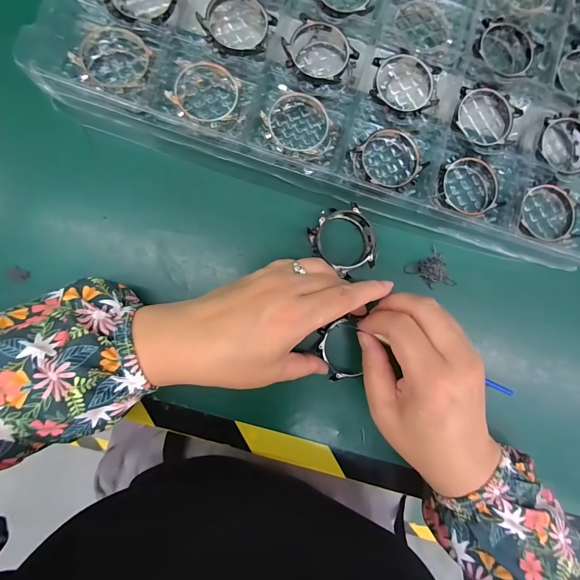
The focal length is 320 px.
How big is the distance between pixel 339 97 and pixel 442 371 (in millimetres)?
212

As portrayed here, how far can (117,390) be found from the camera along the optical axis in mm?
182

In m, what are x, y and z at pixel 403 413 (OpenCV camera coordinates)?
(0.070, 0.076, 0.202)

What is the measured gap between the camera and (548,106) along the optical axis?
0.26 metres

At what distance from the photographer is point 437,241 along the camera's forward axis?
0.26 metres

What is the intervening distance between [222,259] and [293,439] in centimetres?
15.4

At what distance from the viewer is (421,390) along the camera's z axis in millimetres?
190

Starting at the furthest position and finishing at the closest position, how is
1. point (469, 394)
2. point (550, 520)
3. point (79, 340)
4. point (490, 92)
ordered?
point (490, 92) > point (550, 520) > point (469, 394) > point (79, 340)

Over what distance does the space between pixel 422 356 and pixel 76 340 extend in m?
0.20

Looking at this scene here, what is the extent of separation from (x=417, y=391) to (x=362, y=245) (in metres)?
0.12

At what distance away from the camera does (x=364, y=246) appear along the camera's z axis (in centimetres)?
25.4

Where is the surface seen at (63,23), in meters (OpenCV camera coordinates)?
(-0.164, -0.193, 0.218)

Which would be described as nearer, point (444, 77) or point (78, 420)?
point (78, 420)

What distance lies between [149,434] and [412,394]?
11.24 inches

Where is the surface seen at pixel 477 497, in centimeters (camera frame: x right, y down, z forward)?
(11.7, 12.9, 20.7)

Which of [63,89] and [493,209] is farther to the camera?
[493,209]

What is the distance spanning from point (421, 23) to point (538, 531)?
1.218 ft

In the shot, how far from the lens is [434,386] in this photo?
186 millimetres

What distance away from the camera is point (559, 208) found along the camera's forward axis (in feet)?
0.86

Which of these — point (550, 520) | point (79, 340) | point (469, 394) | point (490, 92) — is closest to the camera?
point (79, 340)

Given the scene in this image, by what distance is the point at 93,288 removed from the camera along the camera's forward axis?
0.644 feet

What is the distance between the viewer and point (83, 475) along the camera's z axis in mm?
350

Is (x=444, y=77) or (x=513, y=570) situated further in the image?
(x=444, y=77)
